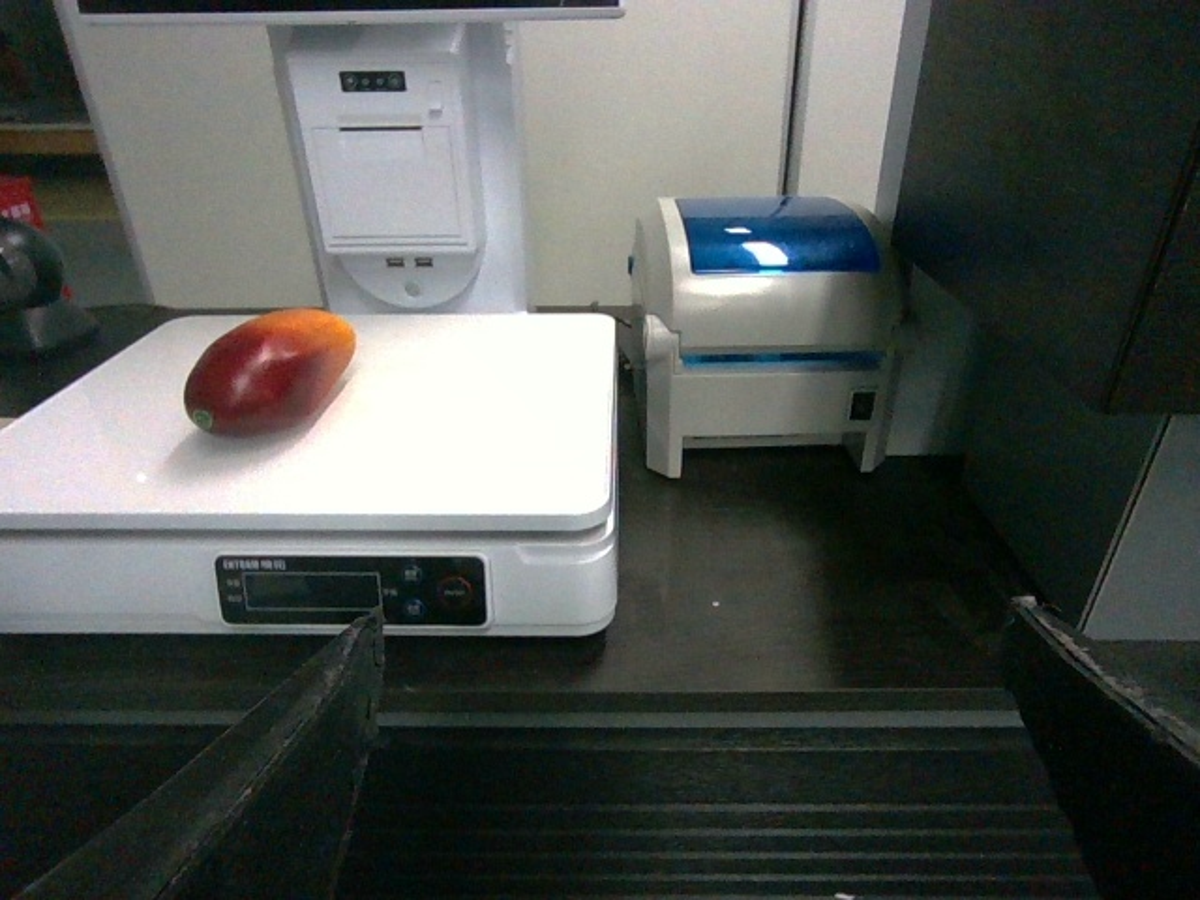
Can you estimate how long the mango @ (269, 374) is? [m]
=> 0.10 meters
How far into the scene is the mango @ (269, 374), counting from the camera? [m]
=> 0.39 meters
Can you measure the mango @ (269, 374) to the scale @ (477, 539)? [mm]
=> 143 millimeters
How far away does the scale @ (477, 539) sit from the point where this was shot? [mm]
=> 363 millimeters
